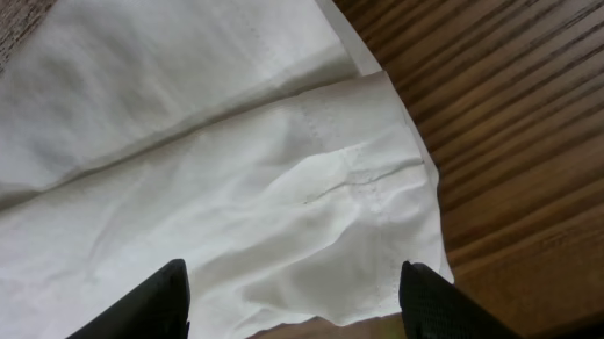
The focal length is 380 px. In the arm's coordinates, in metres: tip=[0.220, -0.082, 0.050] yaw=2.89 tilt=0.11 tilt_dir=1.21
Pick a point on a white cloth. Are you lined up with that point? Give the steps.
White cloth: pixel (279, 194)
Going straight down, the gripper lands at: (305, 157)
Gap right in the picture ~ -0.011 m
Gap up in the picture ~ -0.019 m
Picture right, in the arm's axes = (cos(yaw), sin(yaw)) = (cos(2.89), sin(2.89)) = (-0.969, 0.249)
Picture up, in the arm's axes = (-sin(yaw), cos(yaw)) = (-0.249, -0.969)
Move = gap right * picture right + gap up * picture up = -0.011 * (-0.969, 0.249) + (-0.019) * (-0.249, -0.969) = (0.015, 0.016) m
Goal = tip + move = (0.220, -0.082) + (0.015, 0.016) = (0.235, -0.066) m
Distance to move = sqrt(0.015**2 + 0.016**2) = 0.022 m
Lined up (within 0.02 m)? 0.022 >= 0.02, so no
